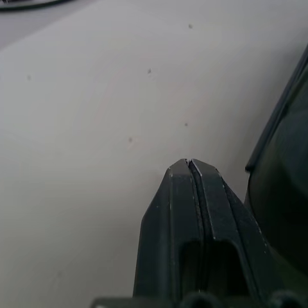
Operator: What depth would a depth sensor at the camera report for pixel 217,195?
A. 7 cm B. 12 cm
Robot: A
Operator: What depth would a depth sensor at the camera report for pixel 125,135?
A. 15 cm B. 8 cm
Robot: A
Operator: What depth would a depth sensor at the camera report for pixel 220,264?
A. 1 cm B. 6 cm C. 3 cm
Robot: B
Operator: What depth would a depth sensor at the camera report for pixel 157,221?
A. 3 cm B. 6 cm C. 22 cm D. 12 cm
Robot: B
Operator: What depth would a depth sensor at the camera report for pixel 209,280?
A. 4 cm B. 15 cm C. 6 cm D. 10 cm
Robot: C
